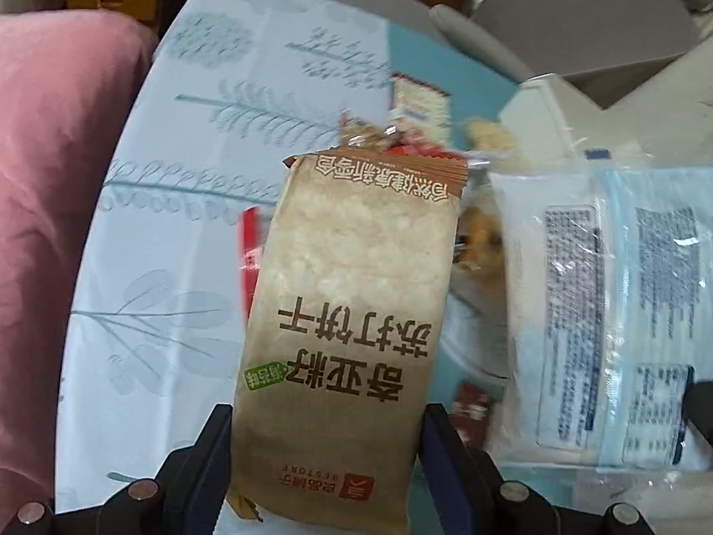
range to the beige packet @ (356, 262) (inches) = 4.4
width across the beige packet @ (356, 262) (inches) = 2.1
